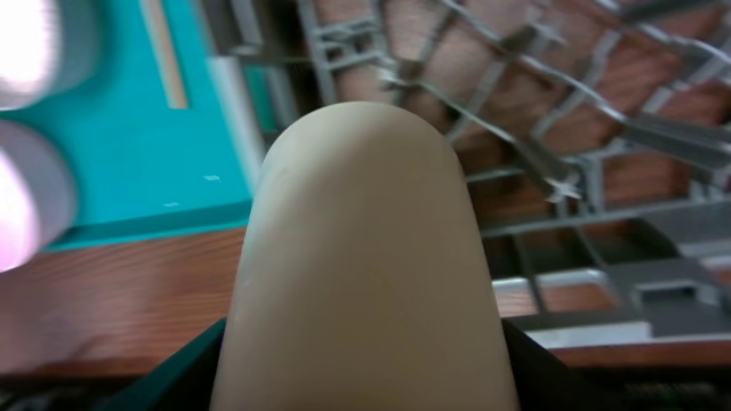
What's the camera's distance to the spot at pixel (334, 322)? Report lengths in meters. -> 0.065 m
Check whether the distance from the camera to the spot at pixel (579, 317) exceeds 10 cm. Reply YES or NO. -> YES
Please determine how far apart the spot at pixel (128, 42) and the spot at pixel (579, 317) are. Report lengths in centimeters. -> 30.3 cm
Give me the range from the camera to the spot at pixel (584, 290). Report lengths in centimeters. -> 23.2 cm
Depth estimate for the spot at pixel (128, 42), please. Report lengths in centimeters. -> 24.5 cm
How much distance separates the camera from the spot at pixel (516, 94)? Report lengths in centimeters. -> 20.3 cm
